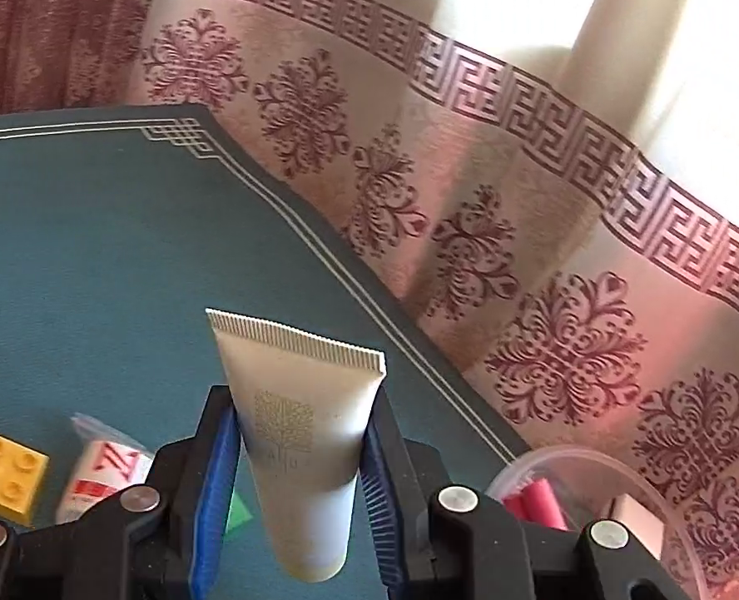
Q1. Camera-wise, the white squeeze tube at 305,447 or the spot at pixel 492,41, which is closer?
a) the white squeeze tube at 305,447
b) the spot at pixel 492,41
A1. a)

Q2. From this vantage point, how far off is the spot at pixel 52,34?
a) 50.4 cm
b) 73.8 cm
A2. a)

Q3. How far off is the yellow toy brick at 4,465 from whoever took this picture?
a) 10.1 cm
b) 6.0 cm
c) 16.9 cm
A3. c)

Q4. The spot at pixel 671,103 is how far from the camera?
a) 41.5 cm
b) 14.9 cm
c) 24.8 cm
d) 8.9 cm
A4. c)

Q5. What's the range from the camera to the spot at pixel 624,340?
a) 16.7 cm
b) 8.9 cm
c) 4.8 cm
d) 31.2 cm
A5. d)

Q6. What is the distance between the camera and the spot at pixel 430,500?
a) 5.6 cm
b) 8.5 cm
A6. b)

